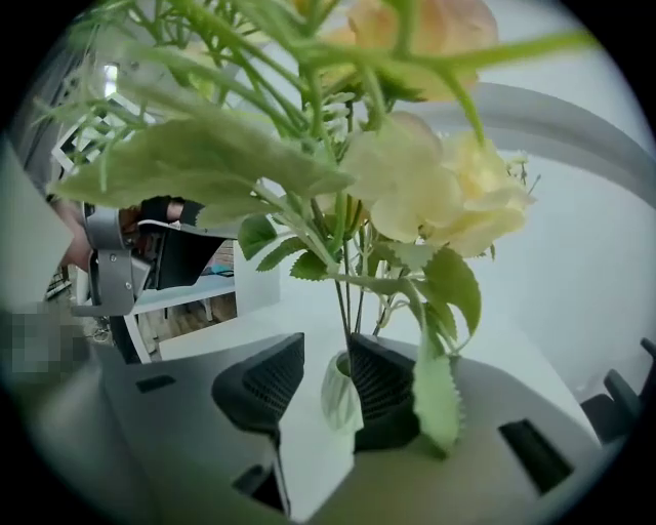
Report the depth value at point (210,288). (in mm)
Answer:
Estimated at 771 mm.
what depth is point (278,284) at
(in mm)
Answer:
It's roughly 578 mm from the lens.
